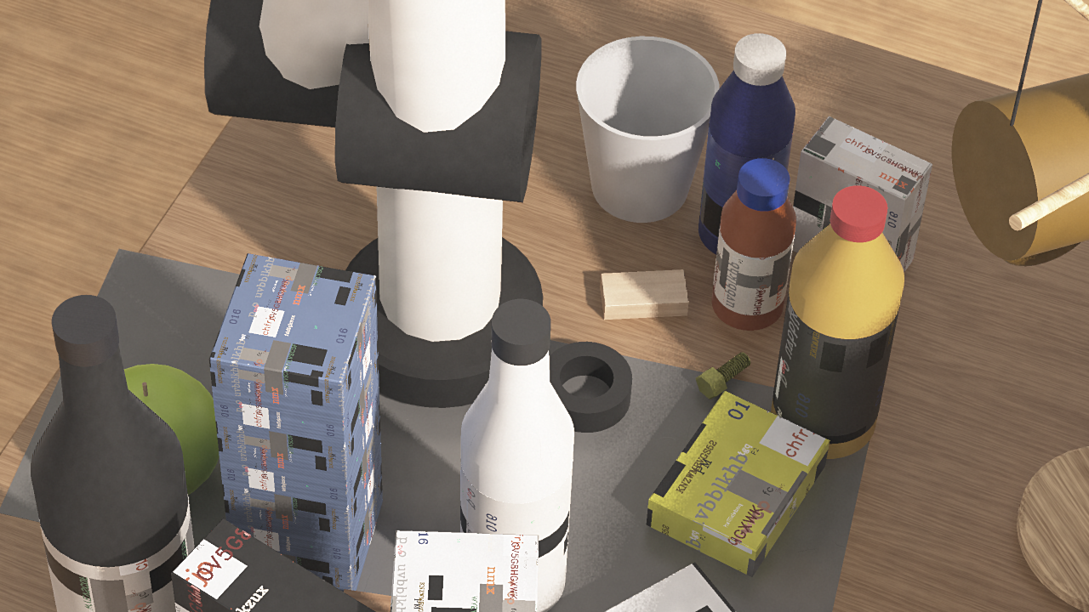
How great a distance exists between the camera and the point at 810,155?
1672 millimetres

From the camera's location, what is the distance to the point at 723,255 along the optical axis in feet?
5.460

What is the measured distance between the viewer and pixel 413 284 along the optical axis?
160.9cm

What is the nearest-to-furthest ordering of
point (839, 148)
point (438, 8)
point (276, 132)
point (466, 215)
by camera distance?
point (438, 8)
point (466, 215)
point (839, 148)
point (276, 132)

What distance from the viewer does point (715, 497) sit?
1588 millimetres

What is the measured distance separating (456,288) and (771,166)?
19.9cm

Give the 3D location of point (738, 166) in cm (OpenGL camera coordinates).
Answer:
(11.6, 8.4, -167.0)

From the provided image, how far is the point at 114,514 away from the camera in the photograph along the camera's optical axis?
1370 mm

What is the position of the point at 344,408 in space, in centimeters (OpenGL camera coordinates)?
(-10.2, -5.3, -143.2)

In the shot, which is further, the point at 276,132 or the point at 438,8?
the point at 276,132

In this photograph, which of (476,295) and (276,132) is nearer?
(476,295)

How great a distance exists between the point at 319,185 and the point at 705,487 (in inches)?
13.52

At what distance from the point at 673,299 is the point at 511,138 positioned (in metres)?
0.239

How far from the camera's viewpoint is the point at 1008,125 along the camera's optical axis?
142.7cm

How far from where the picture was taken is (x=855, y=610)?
1574mm

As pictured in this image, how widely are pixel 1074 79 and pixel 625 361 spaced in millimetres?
339

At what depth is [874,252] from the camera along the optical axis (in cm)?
152.6
